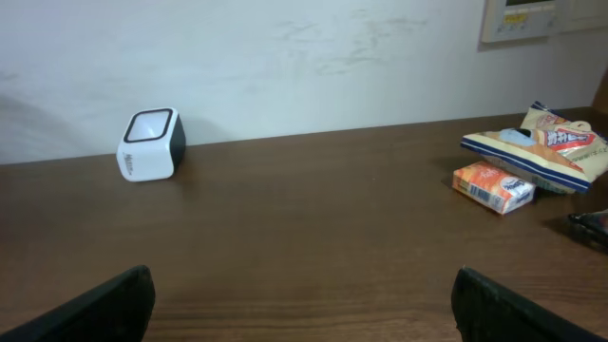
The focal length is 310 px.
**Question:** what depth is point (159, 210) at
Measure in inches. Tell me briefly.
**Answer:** Point (159, 210) has a depth from the camera of 17.4 inches.

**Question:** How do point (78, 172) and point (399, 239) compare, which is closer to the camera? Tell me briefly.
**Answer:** Of point (78, 172) and point (399, 239), nearest the camera position is point (399, 239).

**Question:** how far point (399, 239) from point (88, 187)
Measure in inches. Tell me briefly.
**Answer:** A straight line from point (399, 239) to point (88, 187) would be 20.1 inches long.

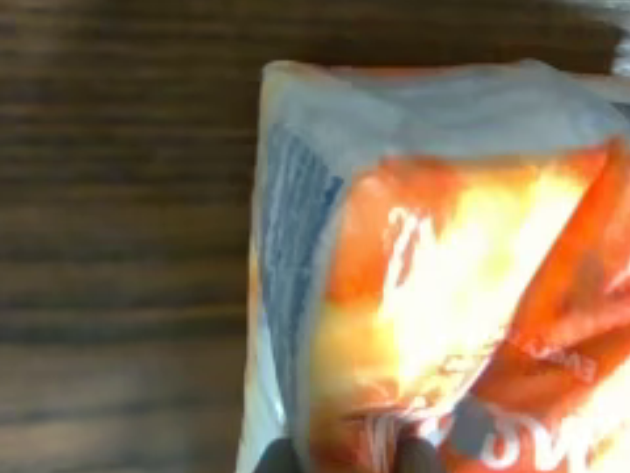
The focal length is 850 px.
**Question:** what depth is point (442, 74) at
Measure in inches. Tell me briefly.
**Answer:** Point (442, 74) has a depth from the camera of 3.5 inches.

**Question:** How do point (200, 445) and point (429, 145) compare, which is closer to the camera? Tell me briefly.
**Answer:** Of point (200, 445) and point (429, 145), nearest the camera position is point (429, 145).

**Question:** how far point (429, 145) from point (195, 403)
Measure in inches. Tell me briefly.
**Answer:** A straight line from point (429, 145) to point (195, 403) would be 2.0 inches long.

